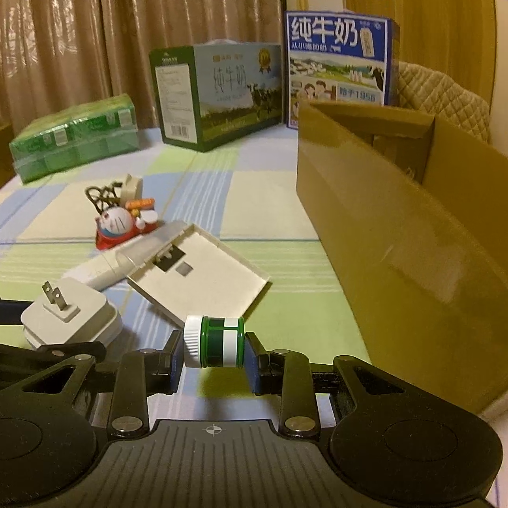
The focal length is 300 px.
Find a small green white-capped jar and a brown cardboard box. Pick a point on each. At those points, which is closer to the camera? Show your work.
Small green white-capped jar: pixel (214, 341), depth ≈ 13.6 cm
Brown cardboard box: pixel (430, 263), depth ≈ 11.3 cm
Compare the depths: 11.3 < 13.6
Closer: brown cardboard box
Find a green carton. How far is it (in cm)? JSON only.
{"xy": [94, 131], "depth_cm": 49.3}
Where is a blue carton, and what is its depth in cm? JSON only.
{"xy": [340, 56], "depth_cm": 41.5}
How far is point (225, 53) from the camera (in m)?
0.427
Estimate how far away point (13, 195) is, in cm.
47.7
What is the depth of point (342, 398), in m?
0.073
